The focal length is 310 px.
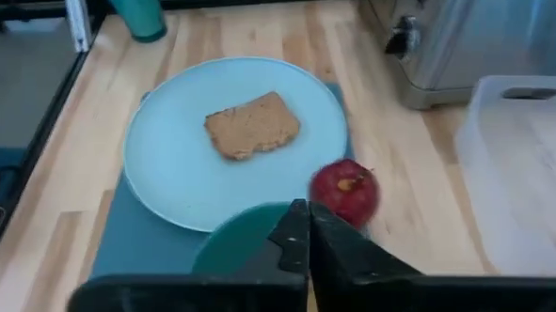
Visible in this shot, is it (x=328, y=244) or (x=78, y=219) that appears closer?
(x=328, y=244)

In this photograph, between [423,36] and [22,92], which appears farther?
[22,92]

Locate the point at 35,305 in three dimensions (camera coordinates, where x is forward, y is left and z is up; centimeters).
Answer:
(28.8, 23.2, -14.3)

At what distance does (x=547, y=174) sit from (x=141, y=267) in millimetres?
455

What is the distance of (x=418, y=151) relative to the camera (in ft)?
1.222

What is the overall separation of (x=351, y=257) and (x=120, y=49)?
0.575 meters

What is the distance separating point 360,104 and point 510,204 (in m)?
0.208

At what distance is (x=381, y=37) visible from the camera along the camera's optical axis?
0.471 m

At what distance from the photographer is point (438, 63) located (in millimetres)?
351

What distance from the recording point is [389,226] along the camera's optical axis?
1.047ft

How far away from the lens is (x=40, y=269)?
1.009 ft

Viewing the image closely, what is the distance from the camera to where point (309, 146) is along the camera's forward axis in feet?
1.220

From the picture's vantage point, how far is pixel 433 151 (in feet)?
1.219

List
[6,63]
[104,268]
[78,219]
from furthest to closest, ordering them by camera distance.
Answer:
[6,63] → [78,219] → [104,268]

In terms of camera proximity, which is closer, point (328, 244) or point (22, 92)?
point (328, 244)

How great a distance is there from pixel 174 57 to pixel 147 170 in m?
0.227

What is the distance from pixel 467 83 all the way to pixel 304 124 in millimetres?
205

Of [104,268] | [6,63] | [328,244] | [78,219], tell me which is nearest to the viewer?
[328,244]

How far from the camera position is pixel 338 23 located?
1.773ft

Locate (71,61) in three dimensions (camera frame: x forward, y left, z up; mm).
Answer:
(509, 342, 157)

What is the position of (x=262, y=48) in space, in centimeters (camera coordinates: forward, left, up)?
(50.5, 2.6, 17.6)

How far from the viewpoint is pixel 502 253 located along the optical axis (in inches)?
11.31

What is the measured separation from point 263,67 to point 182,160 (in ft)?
0.599
